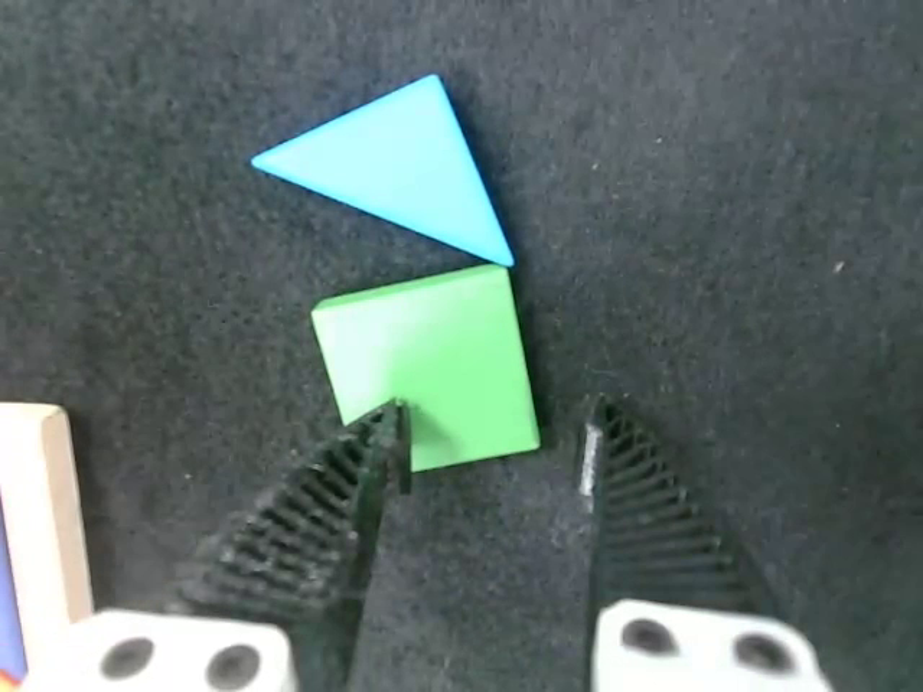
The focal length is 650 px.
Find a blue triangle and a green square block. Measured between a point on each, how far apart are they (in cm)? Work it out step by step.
Blue triangle: pixel (392, 159), depth ≈ 10.9 cm
Green square block: pixel (434, 342), depth ≈ 11.7 cm
Difference in the image plane ≈ 3.1 cm
Depth difference = 11.7 - 10.9 = 0.8 cm
Straight-line distance = √(difference in the image plane² + depth difference²) = √(3.1² + 0.8²) = 3.2 cm
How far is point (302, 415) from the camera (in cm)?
13.0
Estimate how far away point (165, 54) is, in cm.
11.4
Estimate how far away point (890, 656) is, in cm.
14.3
